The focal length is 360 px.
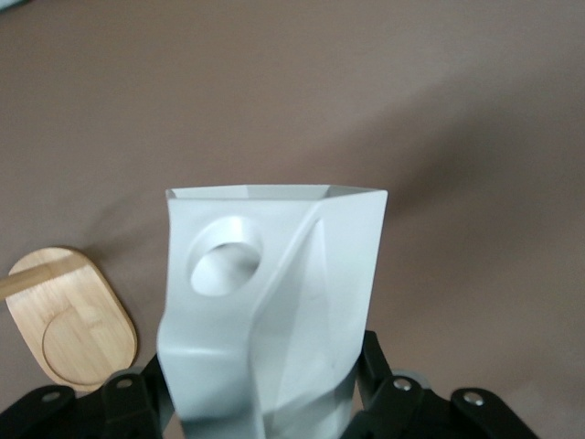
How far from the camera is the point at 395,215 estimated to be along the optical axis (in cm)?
54.3

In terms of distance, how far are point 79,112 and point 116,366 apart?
0.365 m

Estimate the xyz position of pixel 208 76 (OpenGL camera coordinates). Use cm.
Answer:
(-12.3, 20.9, -50.0)

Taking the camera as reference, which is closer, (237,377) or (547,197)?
(237,377)

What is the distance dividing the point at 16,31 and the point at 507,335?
852 mm

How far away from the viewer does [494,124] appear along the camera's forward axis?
0.545 m

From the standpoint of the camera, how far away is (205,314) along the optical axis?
89 mm

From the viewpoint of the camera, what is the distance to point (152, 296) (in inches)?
20.37

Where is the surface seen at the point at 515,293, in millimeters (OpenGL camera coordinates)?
(360, -113, -573)

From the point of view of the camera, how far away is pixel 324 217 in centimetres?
10.6

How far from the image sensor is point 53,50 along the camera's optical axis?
47.8cm

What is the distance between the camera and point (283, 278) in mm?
96

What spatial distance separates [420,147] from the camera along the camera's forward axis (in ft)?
1.764

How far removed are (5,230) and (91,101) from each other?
21.6 cm

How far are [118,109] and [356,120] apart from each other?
34.1cm

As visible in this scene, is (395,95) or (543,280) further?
(543,280)

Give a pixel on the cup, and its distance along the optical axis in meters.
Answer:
[274,310], 0.096 meters

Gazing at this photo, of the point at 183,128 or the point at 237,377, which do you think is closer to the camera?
the point at 237,377
